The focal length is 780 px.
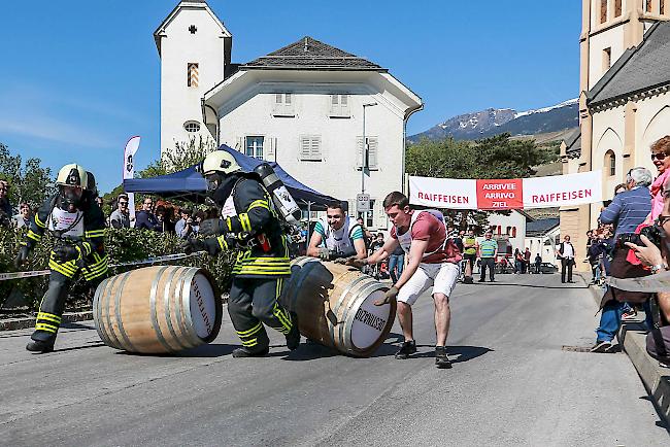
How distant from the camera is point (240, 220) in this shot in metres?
7.50

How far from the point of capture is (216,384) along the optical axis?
263 inches

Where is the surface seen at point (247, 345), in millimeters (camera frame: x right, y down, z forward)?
(-904, 1268, 8109)

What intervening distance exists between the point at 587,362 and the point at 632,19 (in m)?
46.8

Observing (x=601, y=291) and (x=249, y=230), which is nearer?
(x=249, y=230)

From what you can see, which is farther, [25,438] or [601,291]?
[601,291]

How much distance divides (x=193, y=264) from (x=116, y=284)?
7.14 meters

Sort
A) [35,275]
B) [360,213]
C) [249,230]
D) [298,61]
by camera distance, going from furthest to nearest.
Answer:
[298,61] → [360,213] → [35,275] → [249,230]

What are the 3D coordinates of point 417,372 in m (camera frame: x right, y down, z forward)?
(0.80, 1.44, 7.56)

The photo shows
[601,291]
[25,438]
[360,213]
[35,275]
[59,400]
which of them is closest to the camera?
[25,438]

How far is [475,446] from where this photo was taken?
16.1 ft

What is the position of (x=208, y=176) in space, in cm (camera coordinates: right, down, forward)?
(-128, -48, 793)

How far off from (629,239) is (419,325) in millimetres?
5218

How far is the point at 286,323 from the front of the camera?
26.3 ft

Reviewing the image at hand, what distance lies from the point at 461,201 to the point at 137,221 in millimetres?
14586

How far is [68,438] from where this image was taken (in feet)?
16.0

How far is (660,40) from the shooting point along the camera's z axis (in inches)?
1885

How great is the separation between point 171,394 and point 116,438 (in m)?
1.33

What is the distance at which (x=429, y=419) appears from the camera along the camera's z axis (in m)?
5.61

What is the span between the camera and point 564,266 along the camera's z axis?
30.9 m

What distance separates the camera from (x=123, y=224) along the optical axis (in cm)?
1562

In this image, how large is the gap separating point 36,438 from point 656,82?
43.2 meters

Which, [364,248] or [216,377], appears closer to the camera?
[216,377]
